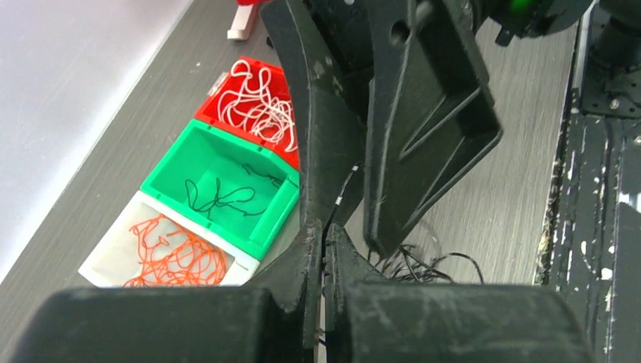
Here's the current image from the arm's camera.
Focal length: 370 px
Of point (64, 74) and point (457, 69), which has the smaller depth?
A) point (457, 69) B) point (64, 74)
A

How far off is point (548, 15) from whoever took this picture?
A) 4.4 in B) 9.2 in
B

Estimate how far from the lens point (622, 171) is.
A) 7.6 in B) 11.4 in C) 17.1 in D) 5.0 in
C

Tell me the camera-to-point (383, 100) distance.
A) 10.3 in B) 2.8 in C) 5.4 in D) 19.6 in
C

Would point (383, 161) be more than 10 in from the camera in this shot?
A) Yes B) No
B

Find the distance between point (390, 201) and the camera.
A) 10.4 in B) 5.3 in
B

